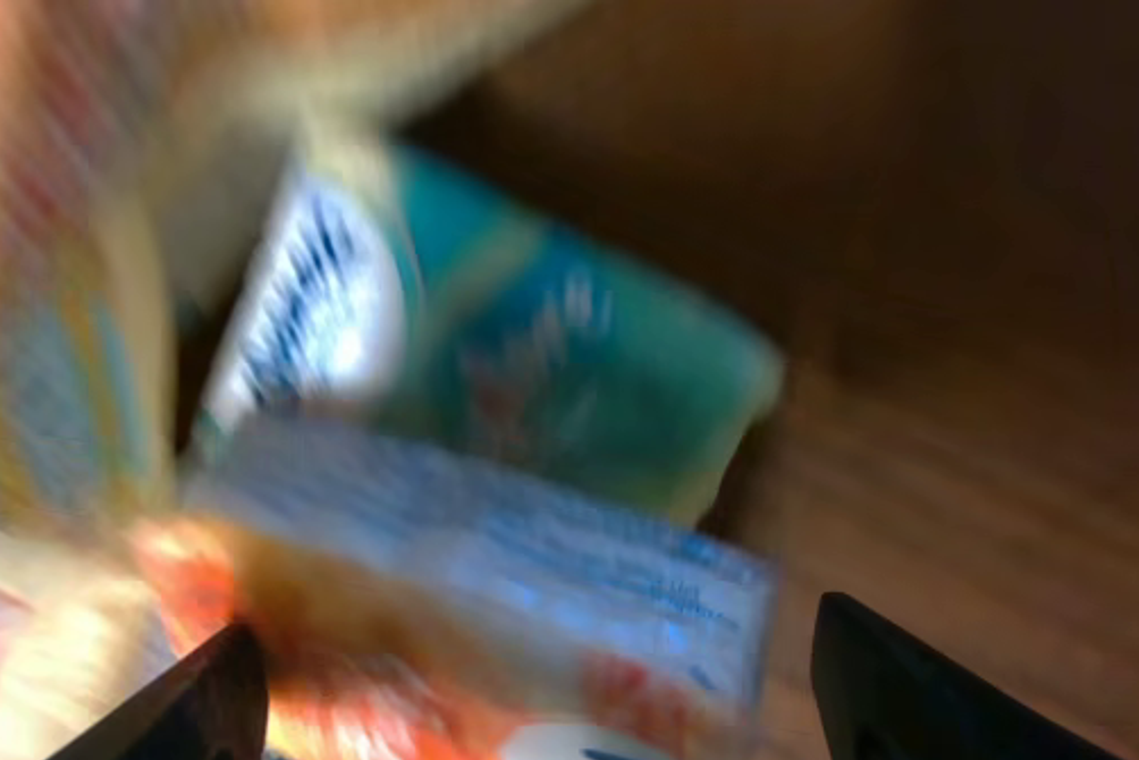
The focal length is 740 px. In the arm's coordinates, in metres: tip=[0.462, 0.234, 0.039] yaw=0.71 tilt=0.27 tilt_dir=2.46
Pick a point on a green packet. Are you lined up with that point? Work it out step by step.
Green packet: pixel (441, 321)
Spot straight below the gripper: (515, 675)
Error right in the image ≈ -0.012 m
Error up in the image ≈ 0.044 m
Image right, in the arm's axes = (cos(yaw), sin(yaw)) = (cos(0.71), sin(0.71)) = (0.758, 0.652)
Image up, in the arm's axes = (-sin(yaw), cos(yaw)) = (-0.652, 0.758)
Move = error right · image right + error up · image up = -0.012 · (0.758, 0.652) + 0.044 · (-0.652, 0.758) = (-0.038, 0.026) m
New position = tip + move = (0.462, 0.234) + (-0.038, 0.026) = (0.424, 0.260) m
Length of the move = √((-0.038)² + 0.026²) = 0.046 m
Lined up (within 0.02 m)? 0.046 ≥ 0.02, so no
